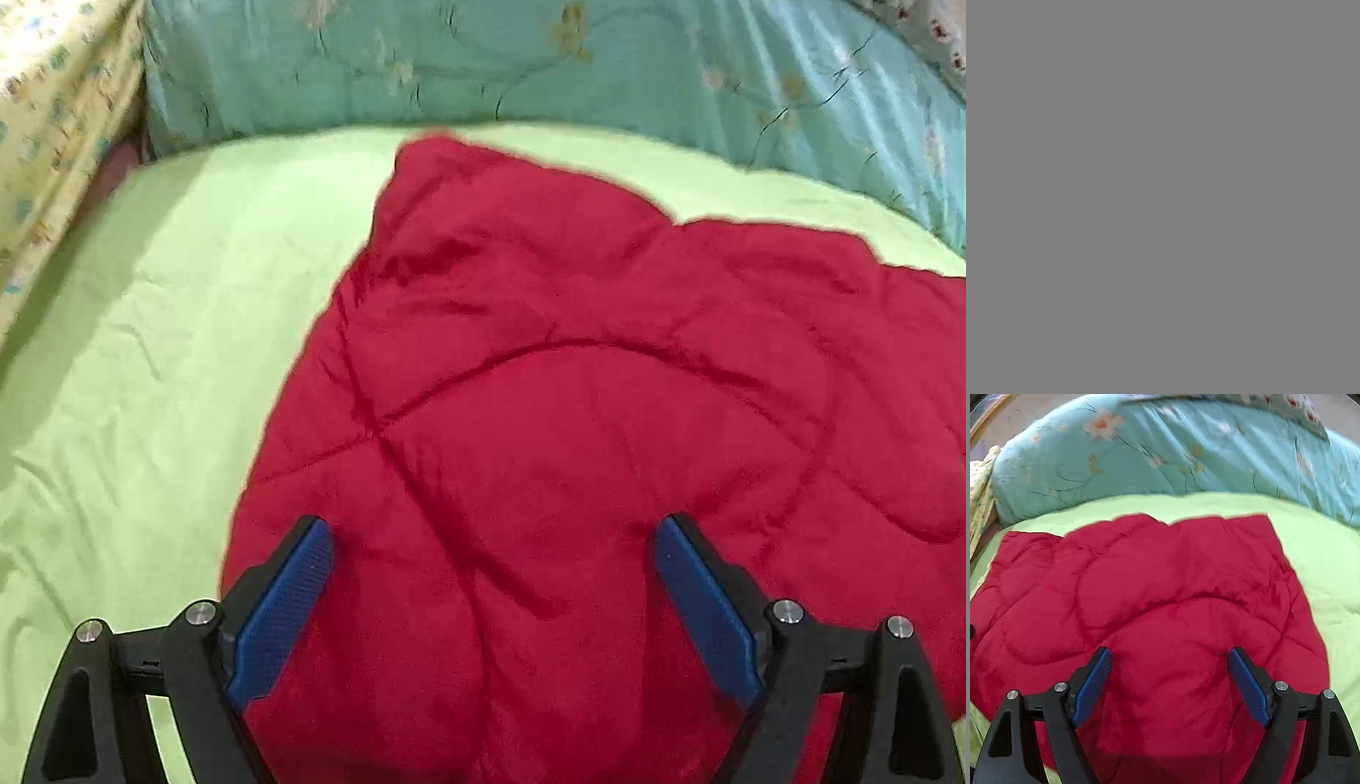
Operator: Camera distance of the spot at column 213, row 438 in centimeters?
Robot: 22 centimeters
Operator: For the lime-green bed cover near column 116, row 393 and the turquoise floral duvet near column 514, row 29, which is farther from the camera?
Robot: the turquoise floral duvet
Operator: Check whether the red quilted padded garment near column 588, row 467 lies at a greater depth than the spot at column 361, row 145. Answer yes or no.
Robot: no
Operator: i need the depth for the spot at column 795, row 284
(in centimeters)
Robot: 18 centimeters
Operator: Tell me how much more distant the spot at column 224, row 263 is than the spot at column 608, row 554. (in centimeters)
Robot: 21 centimeters
